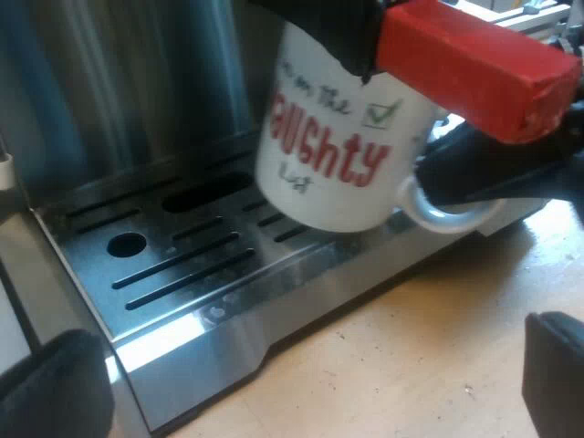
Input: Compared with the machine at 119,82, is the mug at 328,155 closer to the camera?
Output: yes
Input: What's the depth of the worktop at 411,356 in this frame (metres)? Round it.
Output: ~0.29 metres
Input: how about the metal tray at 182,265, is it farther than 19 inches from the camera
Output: no
